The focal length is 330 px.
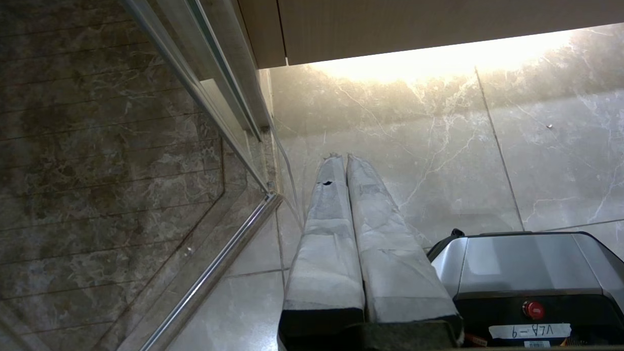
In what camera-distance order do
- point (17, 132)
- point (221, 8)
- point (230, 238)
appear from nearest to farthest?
point (221, 8)
point (230, 238)
point (17, 132)

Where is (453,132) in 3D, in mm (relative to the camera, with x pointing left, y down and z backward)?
(-367, -110, -863)

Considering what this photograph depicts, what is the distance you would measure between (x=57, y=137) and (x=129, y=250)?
0.370 metres

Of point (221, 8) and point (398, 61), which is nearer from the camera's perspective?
point (221, 8)

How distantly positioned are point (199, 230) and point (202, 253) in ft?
0.183

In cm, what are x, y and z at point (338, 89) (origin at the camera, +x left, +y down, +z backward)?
(-7.0, -23.1, -90.3)

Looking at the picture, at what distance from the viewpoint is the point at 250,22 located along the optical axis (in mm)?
562

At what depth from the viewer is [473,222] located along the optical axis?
79.7 centimetres

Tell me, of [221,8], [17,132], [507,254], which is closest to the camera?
[221,8]

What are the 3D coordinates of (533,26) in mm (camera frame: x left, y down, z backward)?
(-449, -303, -671)

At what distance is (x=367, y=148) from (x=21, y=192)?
86.3 centimetres

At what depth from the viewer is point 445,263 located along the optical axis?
532 millimetres

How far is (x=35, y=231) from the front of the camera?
77.8cm

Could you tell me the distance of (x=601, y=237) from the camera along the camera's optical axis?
782 mm

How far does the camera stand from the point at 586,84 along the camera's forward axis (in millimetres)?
895

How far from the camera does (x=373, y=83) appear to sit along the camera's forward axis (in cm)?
90.6

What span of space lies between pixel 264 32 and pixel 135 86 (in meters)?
0.496

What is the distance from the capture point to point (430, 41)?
0.651 m

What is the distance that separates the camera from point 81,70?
2.979 feet

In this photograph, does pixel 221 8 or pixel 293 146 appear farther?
pixel 293 146

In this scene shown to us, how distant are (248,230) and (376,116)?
442 millimetres

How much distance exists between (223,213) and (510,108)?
0.794 m
